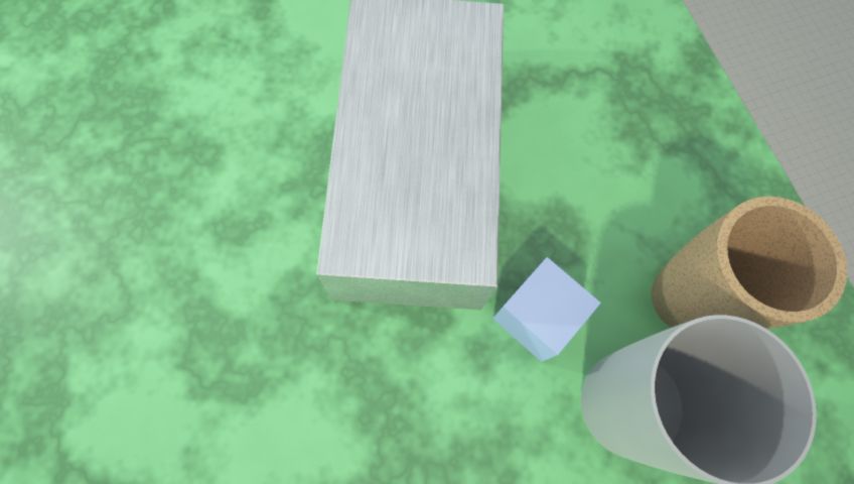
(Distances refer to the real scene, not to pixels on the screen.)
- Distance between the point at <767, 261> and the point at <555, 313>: 114mm
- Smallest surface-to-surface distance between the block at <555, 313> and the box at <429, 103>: 8mm
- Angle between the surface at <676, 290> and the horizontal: 85 degrees
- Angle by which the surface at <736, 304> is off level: 90 degrees
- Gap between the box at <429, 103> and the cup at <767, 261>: 94mm
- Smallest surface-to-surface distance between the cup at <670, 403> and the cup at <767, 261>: 11mm
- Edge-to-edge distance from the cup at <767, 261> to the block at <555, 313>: 39mm
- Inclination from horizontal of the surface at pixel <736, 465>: 89 degrees
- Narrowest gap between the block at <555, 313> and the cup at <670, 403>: 22mm
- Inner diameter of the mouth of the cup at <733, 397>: 62mm
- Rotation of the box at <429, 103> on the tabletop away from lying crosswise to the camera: 87 degrees
